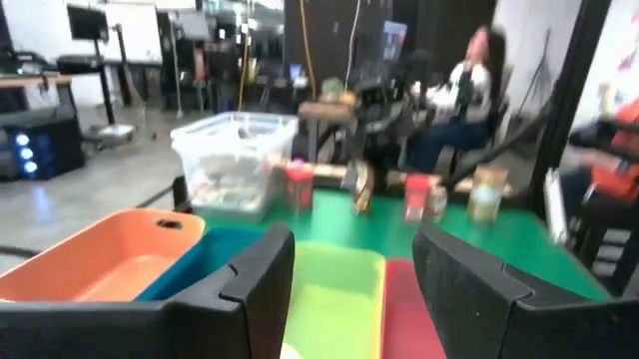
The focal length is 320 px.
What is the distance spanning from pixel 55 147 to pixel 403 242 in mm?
3682

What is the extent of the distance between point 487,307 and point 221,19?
410.3 cm

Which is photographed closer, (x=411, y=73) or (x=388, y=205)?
(x=411, y=73)

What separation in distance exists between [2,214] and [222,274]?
3261 millimetres

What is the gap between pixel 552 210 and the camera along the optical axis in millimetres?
659

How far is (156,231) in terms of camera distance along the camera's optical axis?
1.592 ft

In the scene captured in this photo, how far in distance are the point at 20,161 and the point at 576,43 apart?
3957 millimetres

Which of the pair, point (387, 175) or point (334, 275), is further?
point (387, 175)

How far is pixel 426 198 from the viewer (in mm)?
661

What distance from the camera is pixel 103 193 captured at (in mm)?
2724

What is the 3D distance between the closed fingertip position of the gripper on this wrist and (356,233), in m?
0.514

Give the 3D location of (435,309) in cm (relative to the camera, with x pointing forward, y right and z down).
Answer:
(8.9, 3.1, 3.4)

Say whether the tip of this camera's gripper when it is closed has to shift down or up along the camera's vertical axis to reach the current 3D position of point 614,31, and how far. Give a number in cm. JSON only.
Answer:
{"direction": "up", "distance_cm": 39.9}

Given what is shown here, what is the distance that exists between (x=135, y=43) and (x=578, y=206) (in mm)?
4649

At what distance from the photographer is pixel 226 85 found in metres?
3.572

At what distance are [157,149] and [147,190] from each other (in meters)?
1.291

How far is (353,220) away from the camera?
2.171 feet

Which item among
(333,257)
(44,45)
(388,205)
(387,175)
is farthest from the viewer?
(44,45)

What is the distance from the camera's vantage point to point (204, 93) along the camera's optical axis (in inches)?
152.93

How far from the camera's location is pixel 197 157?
0.590 metres

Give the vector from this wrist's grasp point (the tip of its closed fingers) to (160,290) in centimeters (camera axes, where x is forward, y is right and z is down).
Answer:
(25.3, -19.3, 10.1)

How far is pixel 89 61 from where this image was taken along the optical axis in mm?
3652

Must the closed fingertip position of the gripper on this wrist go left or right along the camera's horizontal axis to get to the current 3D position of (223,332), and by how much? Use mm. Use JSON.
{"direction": "left", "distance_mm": 25}

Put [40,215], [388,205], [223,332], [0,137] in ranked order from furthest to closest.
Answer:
1. [0,137]
2. [40,215]
3. [388,205]
4. [223,332]

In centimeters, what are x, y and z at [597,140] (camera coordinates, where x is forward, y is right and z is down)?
(59.6, 51.2, -8.3)

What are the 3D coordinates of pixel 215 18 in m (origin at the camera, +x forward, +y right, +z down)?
(3.555, -1.188, -1.842)

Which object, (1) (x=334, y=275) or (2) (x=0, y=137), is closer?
(1) (x=334, y=275)
